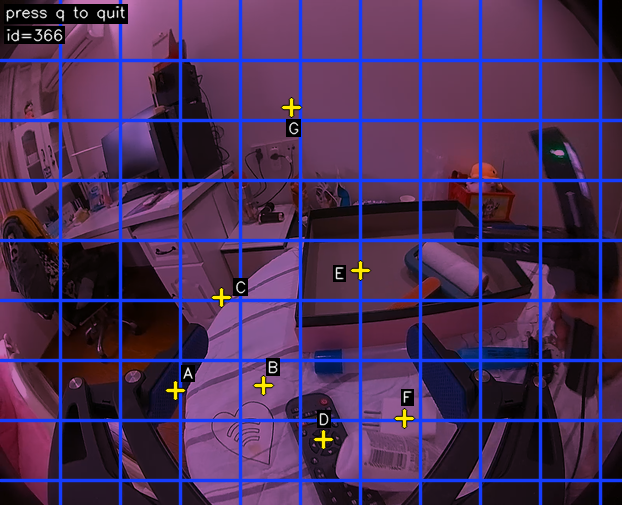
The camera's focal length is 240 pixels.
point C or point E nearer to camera point E
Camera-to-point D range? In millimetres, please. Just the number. 154
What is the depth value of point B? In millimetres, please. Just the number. 216
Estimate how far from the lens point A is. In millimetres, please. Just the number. 71
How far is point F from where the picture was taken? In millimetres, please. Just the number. 150
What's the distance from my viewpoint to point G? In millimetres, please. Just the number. 974
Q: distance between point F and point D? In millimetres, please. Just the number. 69
